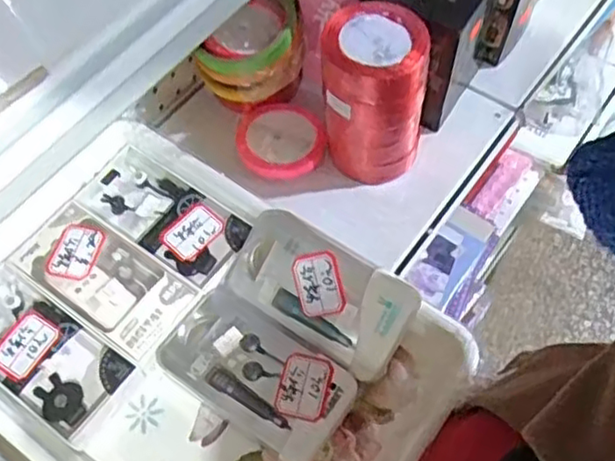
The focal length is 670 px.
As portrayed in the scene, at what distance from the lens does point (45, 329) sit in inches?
20.15

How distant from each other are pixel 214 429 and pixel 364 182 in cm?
25.6

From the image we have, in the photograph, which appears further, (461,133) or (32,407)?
(461,133)

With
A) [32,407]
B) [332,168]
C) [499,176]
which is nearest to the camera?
[32,407]

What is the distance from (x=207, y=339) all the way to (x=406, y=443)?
168mm

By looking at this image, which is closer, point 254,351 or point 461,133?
point 254,351

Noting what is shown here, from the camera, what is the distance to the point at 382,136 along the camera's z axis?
565 mm

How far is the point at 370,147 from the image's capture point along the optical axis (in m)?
0.576

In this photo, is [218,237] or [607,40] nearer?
[218,237]

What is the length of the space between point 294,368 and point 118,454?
14.7 centimetres

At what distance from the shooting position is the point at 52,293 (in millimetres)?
537

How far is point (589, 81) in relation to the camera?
1058 millimetres

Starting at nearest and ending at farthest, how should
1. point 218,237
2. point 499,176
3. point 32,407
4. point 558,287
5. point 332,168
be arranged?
point 32,407 < point 218,237 < point 332,168 < point 499,176 < point 558,287

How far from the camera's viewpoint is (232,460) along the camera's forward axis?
496 mm

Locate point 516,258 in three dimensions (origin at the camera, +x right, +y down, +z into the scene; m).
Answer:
(0.490, 0.065, 1.557)

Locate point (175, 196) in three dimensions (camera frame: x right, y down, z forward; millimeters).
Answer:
(-117, -30, 591)

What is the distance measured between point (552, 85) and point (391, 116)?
1.864ft

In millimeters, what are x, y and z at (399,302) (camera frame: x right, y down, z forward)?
(68, 53, 489)

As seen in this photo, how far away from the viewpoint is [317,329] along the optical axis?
51.2 cm

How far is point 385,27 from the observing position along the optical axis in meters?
0.533

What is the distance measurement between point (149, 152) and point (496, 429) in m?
0.388

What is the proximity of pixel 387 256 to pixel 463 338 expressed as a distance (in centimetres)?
11.5

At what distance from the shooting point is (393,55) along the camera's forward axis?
20.27 inches
